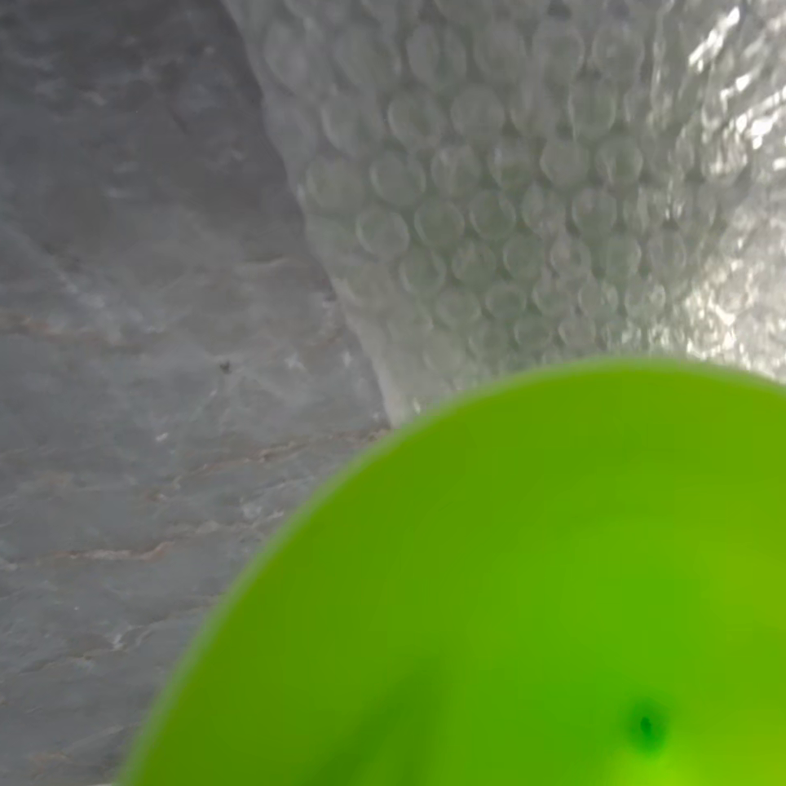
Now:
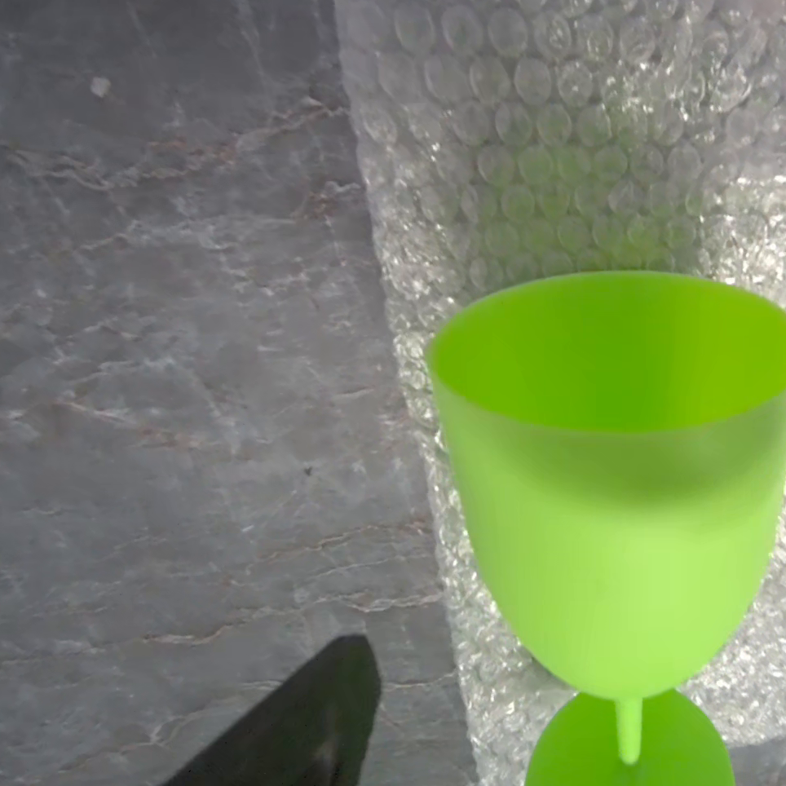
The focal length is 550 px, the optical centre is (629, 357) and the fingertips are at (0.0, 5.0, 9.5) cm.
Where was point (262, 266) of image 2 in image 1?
[75, 52]
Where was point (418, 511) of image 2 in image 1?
[382, 418]
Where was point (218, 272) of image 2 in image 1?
[2, 62]
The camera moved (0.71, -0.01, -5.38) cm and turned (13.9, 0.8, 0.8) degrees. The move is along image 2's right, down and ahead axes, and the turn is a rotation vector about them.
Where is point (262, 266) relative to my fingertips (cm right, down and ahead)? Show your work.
Match in image 1: (75, 52)
Lens distortion: small
Without the rotation = (75, 52) rotated by (-13.9, -0.8, -0.8) degrees = (109, 213)
Shift in x = 109 - 262 = -153 px
Pixels from centre = 109 - 629 = -520 px
Depth = (focal length * move right - pixels from centre * move ahead) / shift = (550 * 0.71 - (-520) * (-5.38)) / (-153) = (390.5 - 2797.6) / (-153) = -2407.1 / (-153) = 15.7 cm
Right of the camera = (x - centre x) * depth / focal length = (262 - 629) * 15.7 / 550 = -10.5 cm
Down from the camera = (y - centre y) * depth / focal length = (266 - 357) * 15.7 / 550 = -2.6 cm
Offset = (right, down, depth) - fingertips = (-10.5, -2.6, 15.7) - (0.0, 5.0, 9.5) = (-10.5, -7.6, 6.2) cm
Is that point where the fingertips would close? no
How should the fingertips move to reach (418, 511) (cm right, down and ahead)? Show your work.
Match in image 1: (382, 418)
Lens distortion: small
Without the rotation = (382, 418) rotated by (-13.9, -0.8, -0.8) degrees = (359, 564)
Shift in x = 359 - 418 = -59 px
Pixels from centre = 359 - 629 = -270 px
Depth = (focal length * move right - pixels from centre * move ahead) / shift = (550 * 0.71 - (-270) * (-5.38)) / (-59) = (390.5 - 1452.6) / (-59) = -1062.1 / (-59) = 18.0 cm
Right of the camera: about -6.9 cm
Down from the camera: about 4.7 cm
Offset = (right, down, depth) - fingertips = (-6.9, 4.7, 18.0) - (0.0, 5.0, 9.5) = (-6.9, -0.3, 8.5) cm
Is that point where the fingertips would close? no
